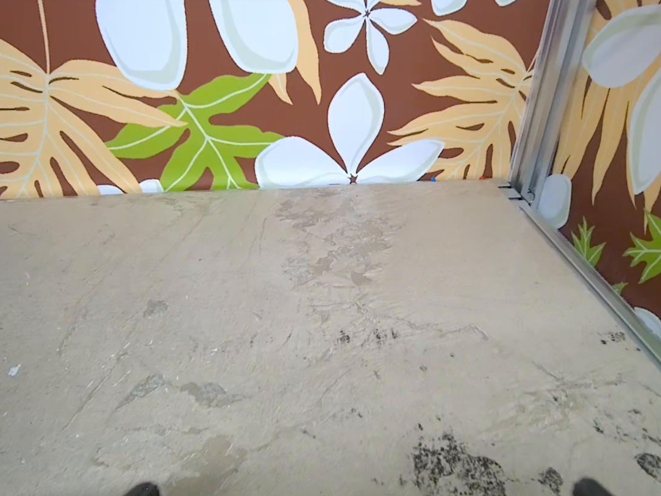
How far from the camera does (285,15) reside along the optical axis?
426mm

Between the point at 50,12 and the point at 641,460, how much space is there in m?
0.567

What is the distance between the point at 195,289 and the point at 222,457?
0.144 metres

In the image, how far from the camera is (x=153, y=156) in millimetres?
488

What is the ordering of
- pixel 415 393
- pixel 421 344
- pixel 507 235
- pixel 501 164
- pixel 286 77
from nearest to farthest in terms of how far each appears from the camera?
1. pixel 415 393
2. pixel 421 344
3. pixel 507 235
4. pixel 286 77
5. pixel 501 164

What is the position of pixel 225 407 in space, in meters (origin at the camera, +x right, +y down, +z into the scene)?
(-0.060, 0.088, 0.241)

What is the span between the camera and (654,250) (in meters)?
0.347

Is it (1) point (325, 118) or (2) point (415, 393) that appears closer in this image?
(2) point (415, 393)

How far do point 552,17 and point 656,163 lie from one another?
19.3cm

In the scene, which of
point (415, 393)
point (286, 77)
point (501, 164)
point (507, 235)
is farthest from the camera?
point (501, 164)

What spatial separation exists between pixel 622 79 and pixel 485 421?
0.343m

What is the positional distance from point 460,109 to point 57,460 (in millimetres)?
476

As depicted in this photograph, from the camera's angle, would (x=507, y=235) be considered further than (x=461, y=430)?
Yes

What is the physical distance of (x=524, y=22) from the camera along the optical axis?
446mm

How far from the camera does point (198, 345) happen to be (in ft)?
0.927

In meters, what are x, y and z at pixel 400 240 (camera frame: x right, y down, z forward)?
(0.068, -0.006, 0.383)

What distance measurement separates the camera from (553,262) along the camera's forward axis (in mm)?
351

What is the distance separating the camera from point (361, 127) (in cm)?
49.0

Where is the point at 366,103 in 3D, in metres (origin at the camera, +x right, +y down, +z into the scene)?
(0.043, -0.153, 0.476)

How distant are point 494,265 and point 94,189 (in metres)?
0.450

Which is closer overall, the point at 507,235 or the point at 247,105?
the point at 507,235

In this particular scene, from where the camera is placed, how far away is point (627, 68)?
37.3 centimetres

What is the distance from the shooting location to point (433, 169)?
1.721 ft
